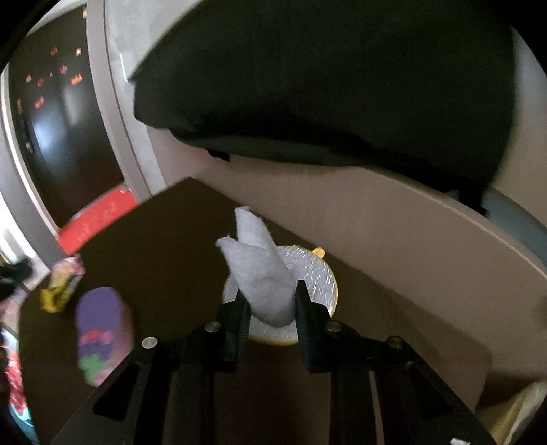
Q1. Does pixel [409, 118] lie beyond 200mm of the camera?
A1. no

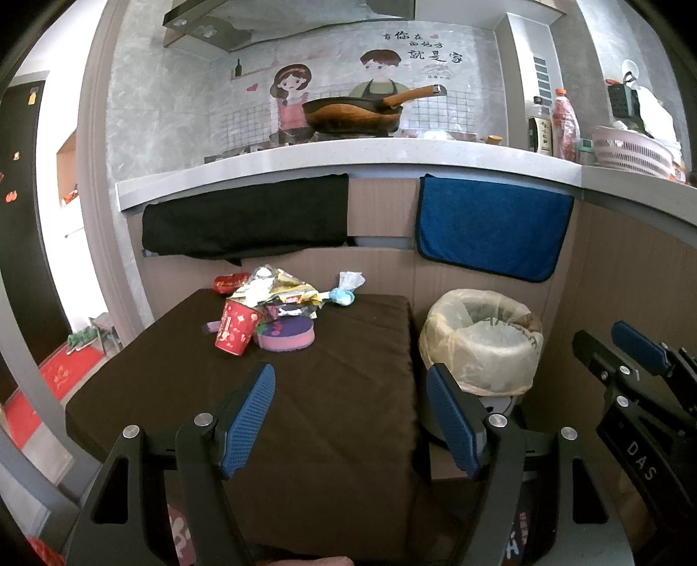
Q2. Does pixel [448, 267] lie beyond 350mm of the camera?
A2. yes

